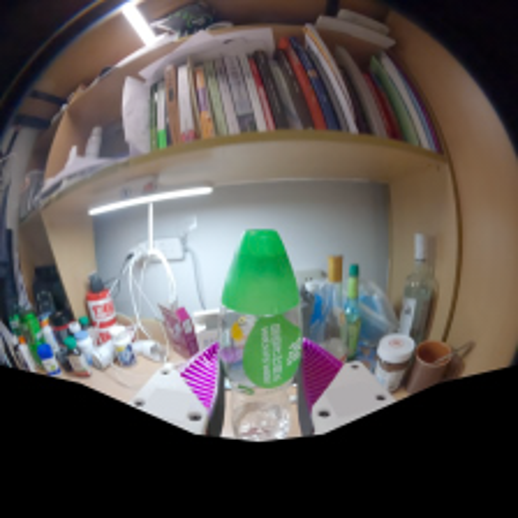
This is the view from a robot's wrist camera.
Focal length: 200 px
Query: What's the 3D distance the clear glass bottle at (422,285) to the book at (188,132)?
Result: 532 millimeters.
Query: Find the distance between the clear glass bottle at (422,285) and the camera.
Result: 321 millimeters.
